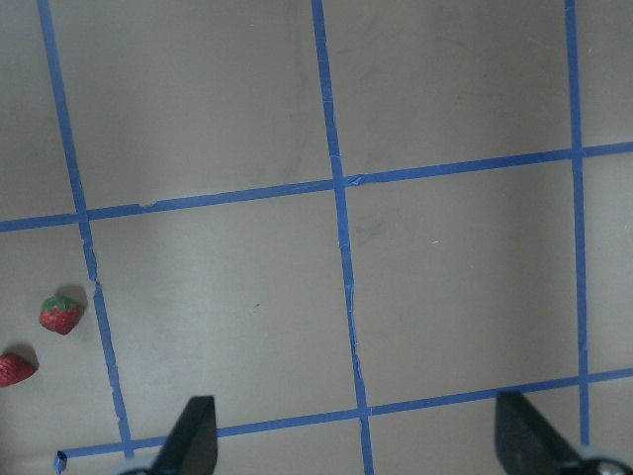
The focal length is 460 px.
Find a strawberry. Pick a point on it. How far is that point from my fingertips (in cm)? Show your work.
Where the fingertips would meet: pixel (352, 404), depth ≈ 16.0 cm
Strawberry: pixel (60, 316), depth ≈ 41.5 cm
Forward = object depth − fingertip depth = 41.5 − 16.0 = 25.5 cm
Right of the fingertips ≈ -24.5 cm
Down from the fingertips ≈ 1.2 cm
Straight-line distance = √(forward² + right² + down²) = √(25.5² + (-24.5)² + 1.2²) = 35.4 cm
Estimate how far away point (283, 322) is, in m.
0.46
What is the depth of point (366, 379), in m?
0.47
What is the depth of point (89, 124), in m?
0.42
